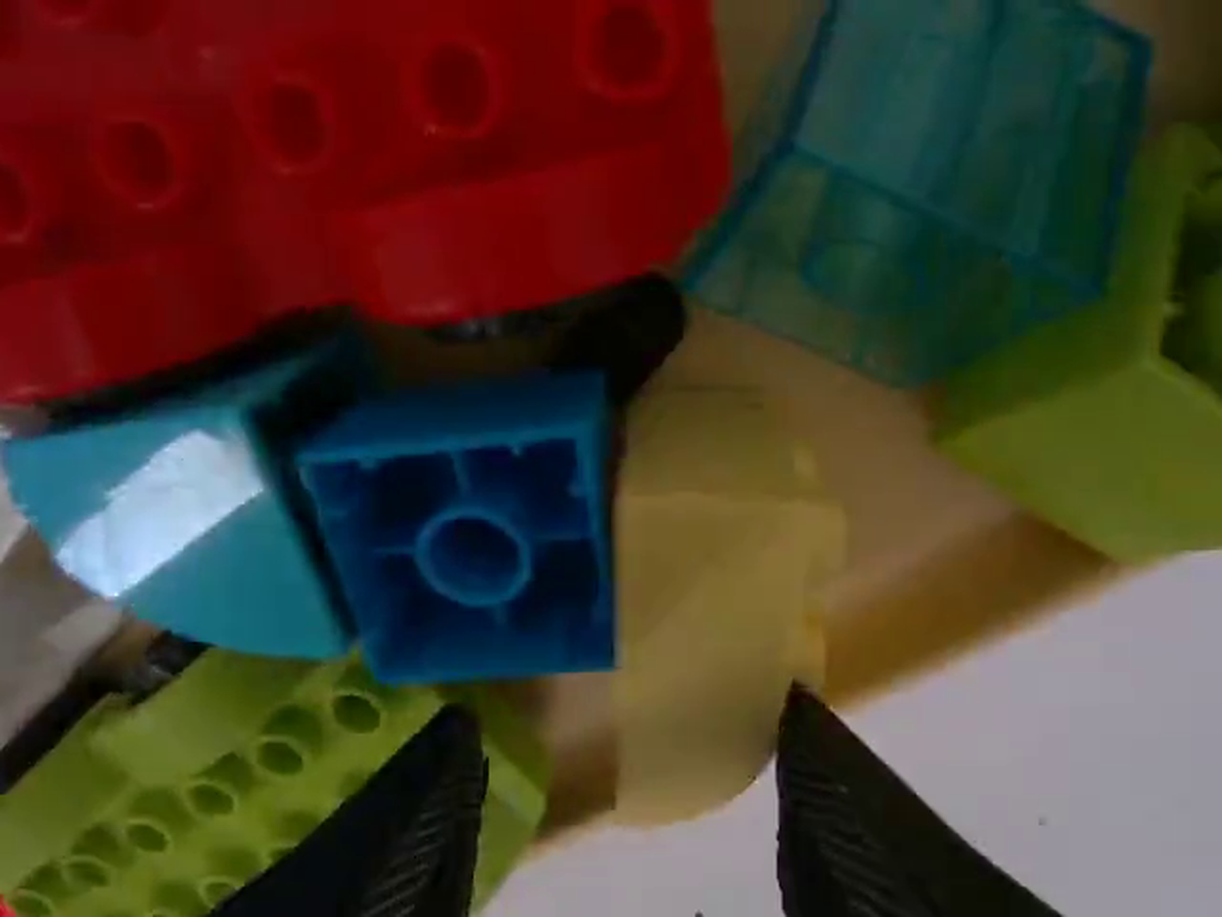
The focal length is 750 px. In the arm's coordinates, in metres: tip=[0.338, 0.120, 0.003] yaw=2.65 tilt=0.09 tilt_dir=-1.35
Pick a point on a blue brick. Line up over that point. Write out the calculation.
Blue brick: pixel (463, 533)
Going straight down, the gripper lands at: (631, 736)
Gap right in the image ~ -0.019 m
Gap up in the image ~ 0.029 m
Image right, in the arm's axes = (cos(yaw), sin(yaw)) = (cos(2.65), sin(2.65)) = (-0.882, 0.472)
Image up, in the arm's axes = (-sin(yaw), cos(yaw)) = (-0.472, -0.882)
Move = gap right * image right + gap up * image up = -0.019 * (-0.882, 0.472) + 0.029 * (-0.472, -0.882) = (0.003, -0.035) m
Goal = tip + move = (0.338, 0.120) + (0.003, -0.035) = (0.341, 0.085) m
Distance to move = sqrt(0.003**2 + (-0.035)**2) = 0.035 m
Already lined up (within 0.02 m)? 0.035 >= 0.02, so no
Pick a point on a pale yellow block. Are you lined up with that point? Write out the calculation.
Pale yellow block: pixel (707, 595)
Going straight down, the gripper lands at: (631, 736)
Gap right in the image ~ 0.009 m
Gap up in the image ~ 0.024 m
Image right, in the arm's axes = (cos(yaw), sin(yaw)) = (cos(2.65), sin(2.65)) = (-0.882, 0.472)
Image up, in the arm's axes = (-sin(yaw), cos(yaw)) = (-0.472, -0.882)
Move = gap right * image right + gap up * image up = 0.009 * (-0.882, 0.472) + 0.024 * (-0.472, -0.882) = (-0.019, -0.017) m
Goal = tip + move = (0.338, 0.120) + (-0.019, -0.017) = (0.319, 0.103) m
Distance to move = sqrt((-0.019)**2 + (-0.017)**2) = 0.025 m
Lined up (within 0.02 m)? 0.025 >= 0.02, so no
